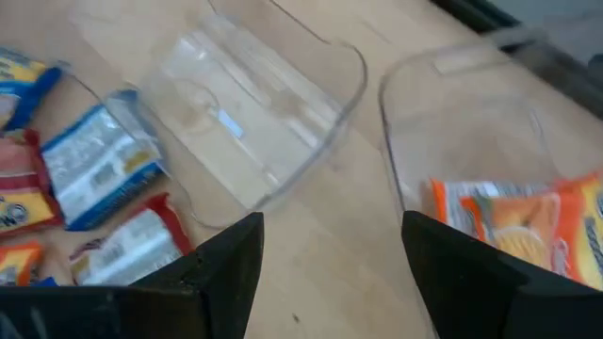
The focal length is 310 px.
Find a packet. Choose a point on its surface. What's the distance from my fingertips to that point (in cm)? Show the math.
Where the fingertips would meet: pixel (332, 222), depth: about 10.9 cm
Packet: pixel (114, 259), depth: about 28.8 cm
Ahead = object depth - fingertip depth = 28.8 - 10.9 = 17.9 cm
Right of the fingertips: about -19.0 cm
Down from the fingertips: about 6.6 cm
Total distance = sqrt(ahead^2 + right^2 + down^2) = sqrt(17.9^2 + (-19.0)^2 + 6.6^2) = 26.9 cm
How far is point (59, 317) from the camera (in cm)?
3.6
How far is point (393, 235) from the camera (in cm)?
28.4
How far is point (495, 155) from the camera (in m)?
0.281
